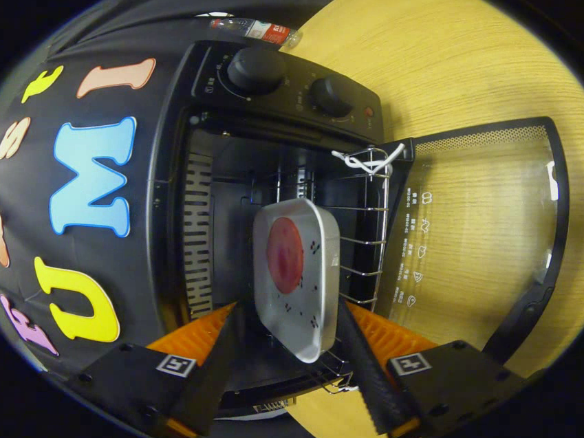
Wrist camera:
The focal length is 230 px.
The surface at (186, 331) sits 0.097 m from the camera.
Along the camera's viewing axis, the surface at (371, 381) is 0.061 m out.
Judging by eye, the surface at (402, 228) is 0.172 m from the camera.
The distance from the camera to the surface at (453, 224) is 0.135 m.
From the lens, the surface at (367, 362) is about 0.073 m away.
